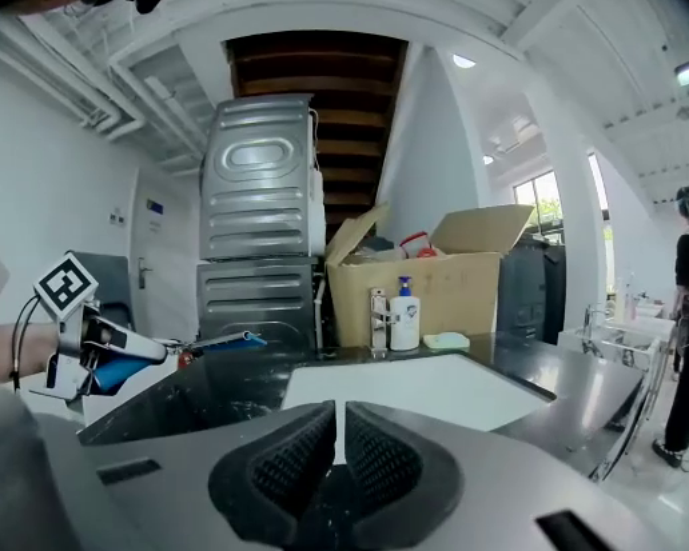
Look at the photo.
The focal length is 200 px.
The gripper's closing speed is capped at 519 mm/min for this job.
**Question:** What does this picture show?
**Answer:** A gripper's view of a dark tabletop with a white sheet, a pump bottle and an open box on or behind it, with stacked metal appliances under a staircase in the background.

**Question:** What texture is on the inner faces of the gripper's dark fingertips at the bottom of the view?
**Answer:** A fine grid of small bumps or holes

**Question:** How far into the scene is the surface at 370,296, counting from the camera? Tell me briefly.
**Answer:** Somewhere near 23.2 in.

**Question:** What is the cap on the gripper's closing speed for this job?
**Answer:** The gripper's closing speed is capped at 519 mm/min.

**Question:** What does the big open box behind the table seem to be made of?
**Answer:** Brown cardboard

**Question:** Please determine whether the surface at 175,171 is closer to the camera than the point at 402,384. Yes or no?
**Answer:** No

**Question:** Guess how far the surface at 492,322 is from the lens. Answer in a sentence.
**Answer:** The camera is 25.3 in from the surface at 492,322.

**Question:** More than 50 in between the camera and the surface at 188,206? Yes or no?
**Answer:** Yes

